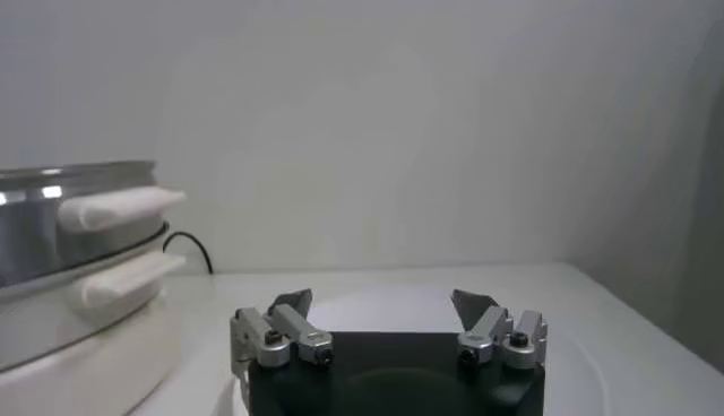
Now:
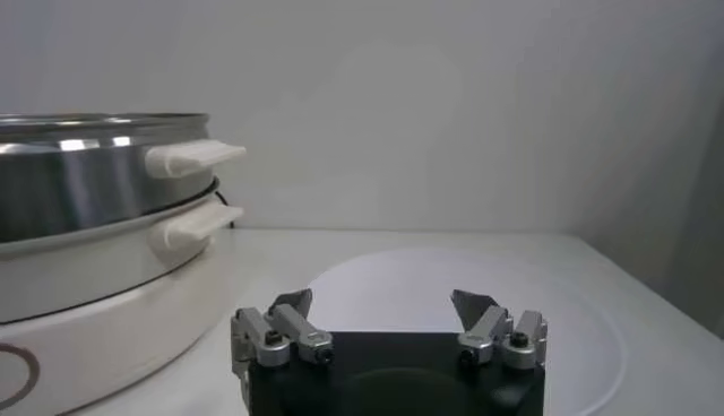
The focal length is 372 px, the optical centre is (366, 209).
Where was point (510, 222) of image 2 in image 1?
[498, 252]
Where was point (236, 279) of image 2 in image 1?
[201, 330]
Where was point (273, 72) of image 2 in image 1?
[243, 114]
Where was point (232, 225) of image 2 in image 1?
[211, 270]
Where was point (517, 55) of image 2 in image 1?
[487, 81]
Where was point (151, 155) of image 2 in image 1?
[65, 208]
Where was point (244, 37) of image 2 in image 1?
[214, 82]
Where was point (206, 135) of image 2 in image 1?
[152, 181]
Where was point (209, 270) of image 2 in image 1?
[154, 325]
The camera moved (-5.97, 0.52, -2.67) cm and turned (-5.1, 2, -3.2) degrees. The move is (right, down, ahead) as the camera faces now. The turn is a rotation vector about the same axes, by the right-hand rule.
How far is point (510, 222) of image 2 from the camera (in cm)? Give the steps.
Match in image 1: (498, 252)
Lens distortion: small
Corrected for the turn = (498, 252) rotated by (5.1, -2, 3.2) degrees = (481, 225)
Shift in x = 481 - 510 = -29 px
Pixels from centre = 481 - 366 = 115 px
Depth = (focal length · move right - pixels from centre · move ahead) / shift = (372 · (-5.97) - 115 · (-2.67)) / (-29) = (-2220.84 - (-307.05)) / (-29) = -1913.79 / (-29) = 66.0 cm
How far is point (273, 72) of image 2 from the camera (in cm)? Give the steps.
Match in image 1: (243, 114)
Lens distortion: small
Corrected for the turn = (243, 114) rotated by (5.1, -2, 3.2) degrees = (231, 69)
Shift in x = 231 - 273 = -42 px
Pixels from centre = 231 - 366 = -135 px
Depth = (focal length · move right - pixels from centre · move ahead) / shift = (372 · (-5.97) - (-135) · (-2.67)) / (-42) = (-2220.84 - 360.45) / (-42) = -2581.29 / (-42) = 61.5 cm
